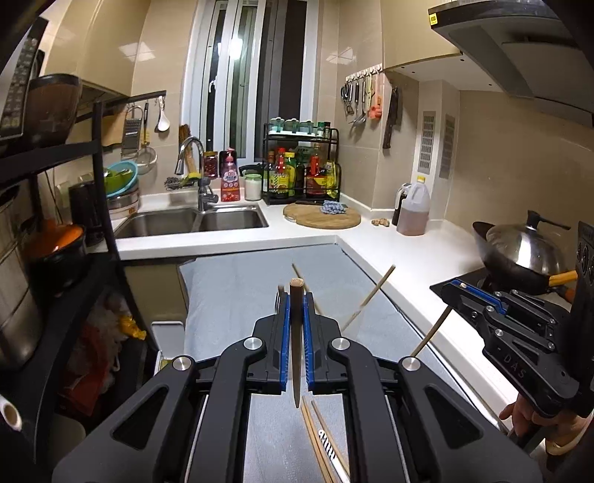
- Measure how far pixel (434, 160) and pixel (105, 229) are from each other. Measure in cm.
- Around 129.5 centimetres.
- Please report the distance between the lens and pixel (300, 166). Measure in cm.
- It's roughly 119.8 centimetres from the lens.
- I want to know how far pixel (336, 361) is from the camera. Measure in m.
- Depth: 0.071 metres.
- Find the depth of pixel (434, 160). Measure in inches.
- 32.8 inches.
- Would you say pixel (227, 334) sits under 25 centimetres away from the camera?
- Nope.
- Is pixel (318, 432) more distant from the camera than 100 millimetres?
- Yep.
